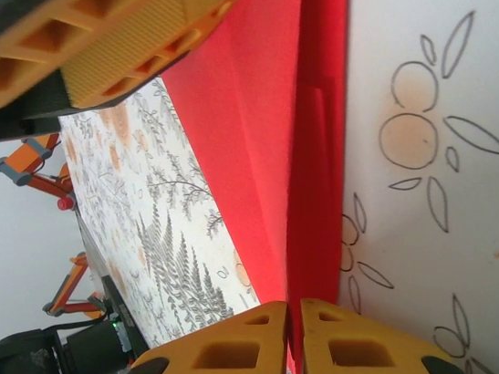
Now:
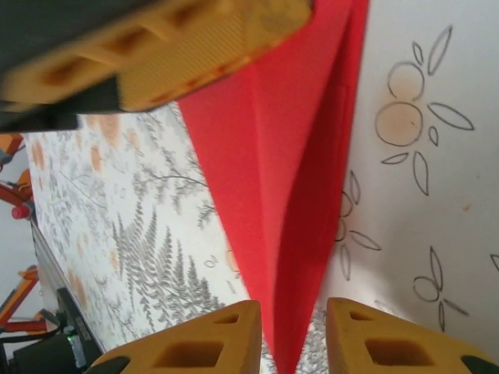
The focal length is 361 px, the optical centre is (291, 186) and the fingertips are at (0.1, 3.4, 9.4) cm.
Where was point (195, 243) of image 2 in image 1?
[207, 251]
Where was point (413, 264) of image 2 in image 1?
[433, 310]
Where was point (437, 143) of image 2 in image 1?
[457, 169]
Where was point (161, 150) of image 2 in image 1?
[167, 153]
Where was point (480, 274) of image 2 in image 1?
out of view
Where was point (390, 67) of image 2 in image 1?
[394, 68]
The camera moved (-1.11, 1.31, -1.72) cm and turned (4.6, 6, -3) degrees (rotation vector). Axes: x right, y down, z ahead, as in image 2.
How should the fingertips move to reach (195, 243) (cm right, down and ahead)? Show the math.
In image 1: (207, 251)
Lens distortion: small
Corrected for the turn = (207, 251) rotated by (-4.6, -6, 3) degrees = (160, 278)
Parallax in x = 160 - 195 = -35 px
Pixels from centre = 160 - 291 = -131 px
Depth = (focal length * move right - pixels from centre * move ahead) / parallax = (361 * (-1.11) - (-131) * (-1.72)) / (-35) = (-400.71 - 225.32) / (-35) = -626.03 / (-35) = 17.9 cm
Right of the camera = (x - centre x) * depth / focal length = (195 - 291) * 17.9 / 361 = -4.8 cm
Down from the camera = (y - centre y) * depth / focal length = (243 - 186) * 17.9 / 361 = 2.8 cm
From the fingertips = (right, down, depth) - fingertips = (-4.8, 2.8, 17.9) - (0.1, 3.4, 9.4) = (-4.9, -0.6, 8.5) cm
Would the fingertips close on that exact spot? no
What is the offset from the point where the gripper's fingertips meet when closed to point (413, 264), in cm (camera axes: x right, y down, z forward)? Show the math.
In image 1: (433, 310)
Lens distortion: small
Corrected for the turn = (433, 310) rotated by (-4.6, -6, 3) degrees = (387, 345)
Parallax in y = 345 - 264 = 81 px
Pixels from centre = 345 - 186 = 159 px
Depth = (focal length * move down - pixels from centre * move ahead) / parallax = (361 * 1.31 - 159 * (-1.72)) / 81 = (472.91 - (-273.48)) / 81 = 746.39 / 81 = 9.2 cm
Right of the camera = (x - centre x) * depth / focal length = (413 - 291) * 9.2 / 361 = 3.1 cm
Down from the camera = (y - centre y) * depth / focal length = (264 - 186) * 9.2 / 361 = 2.0 cm
From the fingertips = (right, down, depth) - fingertips = (3.1, 2.0, 9.2) - (0.1, 3.4, 9.4) = (3.0, -1.4, -0.2) cm
Would the fingertips close on that exact spot? maybe
